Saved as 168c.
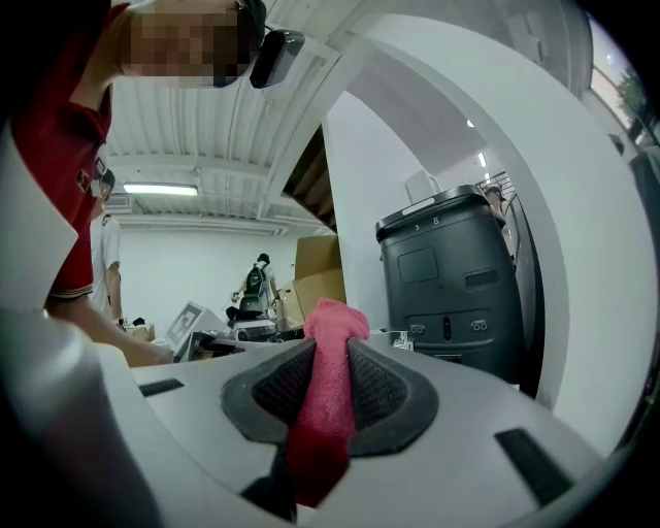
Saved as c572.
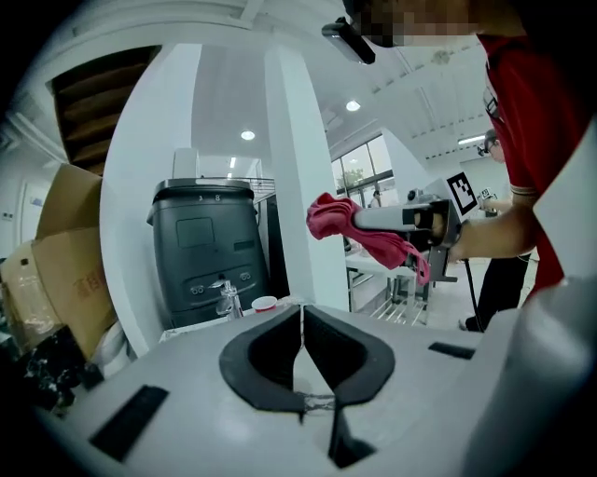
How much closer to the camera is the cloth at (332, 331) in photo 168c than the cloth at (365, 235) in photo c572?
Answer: 6 cm
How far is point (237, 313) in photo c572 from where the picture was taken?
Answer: 32 cm
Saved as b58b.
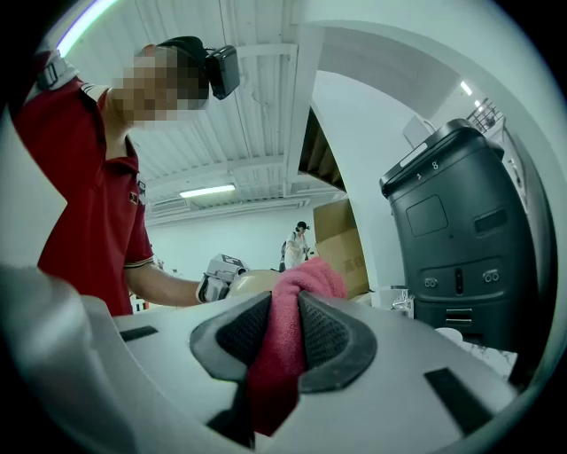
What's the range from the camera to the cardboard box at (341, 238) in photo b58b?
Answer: 94 cm
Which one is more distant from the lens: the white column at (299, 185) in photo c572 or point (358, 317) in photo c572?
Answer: the white column at (299, 185) in photo c572
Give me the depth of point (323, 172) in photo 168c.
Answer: 204 cm
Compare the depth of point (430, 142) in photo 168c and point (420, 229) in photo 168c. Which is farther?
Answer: point (430, 142) in photo 168c
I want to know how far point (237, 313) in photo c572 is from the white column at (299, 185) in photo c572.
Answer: 49 cm
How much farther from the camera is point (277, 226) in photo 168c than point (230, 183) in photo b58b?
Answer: 80 cm
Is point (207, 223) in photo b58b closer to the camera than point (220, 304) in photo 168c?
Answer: nope
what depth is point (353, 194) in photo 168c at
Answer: 102 cm
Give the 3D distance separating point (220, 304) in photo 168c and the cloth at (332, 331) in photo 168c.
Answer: 355 cm
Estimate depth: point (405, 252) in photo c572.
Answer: 14 cm
